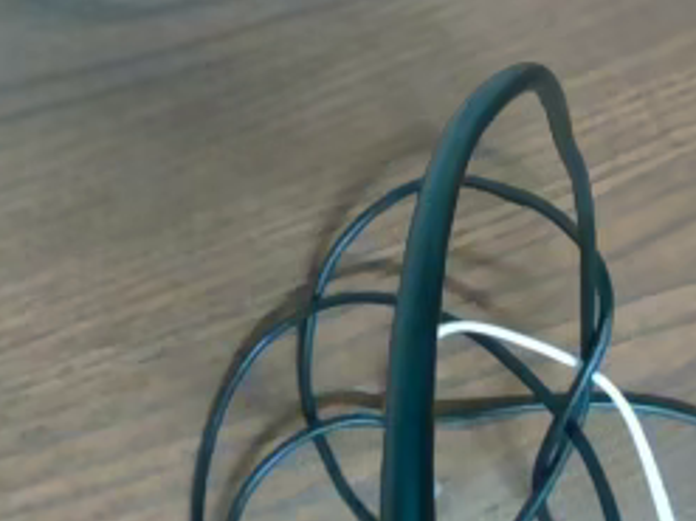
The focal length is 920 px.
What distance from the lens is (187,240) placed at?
1.195 feet

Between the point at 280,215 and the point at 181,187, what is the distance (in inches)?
1.60

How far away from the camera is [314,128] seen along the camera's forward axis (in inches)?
14.83

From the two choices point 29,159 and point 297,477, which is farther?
point 29,159

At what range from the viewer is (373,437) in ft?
1.14

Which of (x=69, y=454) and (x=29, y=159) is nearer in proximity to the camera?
(x=69, y=454)

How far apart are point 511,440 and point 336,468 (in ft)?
0.22

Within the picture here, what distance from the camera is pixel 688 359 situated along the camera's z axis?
356mm

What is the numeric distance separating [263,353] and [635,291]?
150mm

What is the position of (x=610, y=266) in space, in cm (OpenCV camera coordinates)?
(10.6, 0.2, 36.5)

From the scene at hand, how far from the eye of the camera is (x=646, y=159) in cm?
37.7

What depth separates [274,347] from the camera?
0.35 m

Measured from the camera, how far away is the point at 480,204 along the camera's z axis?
0.37 m

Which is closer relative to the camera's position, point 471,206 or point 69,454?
point 69,454

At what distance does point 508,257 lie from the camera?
36.5 centimetres

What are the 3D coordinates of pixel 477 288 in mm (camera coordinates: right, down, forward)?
(52, 11, 361)

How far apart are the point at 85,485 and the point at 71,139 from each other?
0.447 feet

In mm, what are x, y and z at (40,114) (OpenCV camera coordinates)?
(-122, -58, 376)

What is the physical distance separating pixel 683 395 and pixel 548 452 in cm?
6.0

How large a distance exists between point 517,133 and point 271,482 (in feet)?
0.56

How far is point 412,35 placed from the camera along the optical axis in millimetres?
388
